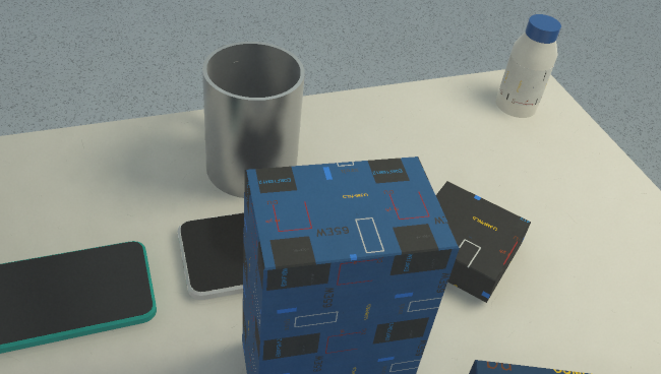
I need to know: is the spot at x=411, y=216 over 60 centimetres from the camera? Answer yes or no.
no
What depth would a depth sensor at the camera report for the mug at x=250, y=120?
The camera is 50.3 centimetres from the mug at x=250, y=120.
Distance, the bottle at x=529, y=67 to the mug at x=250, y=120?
Straight line: 28.6 centimetres.
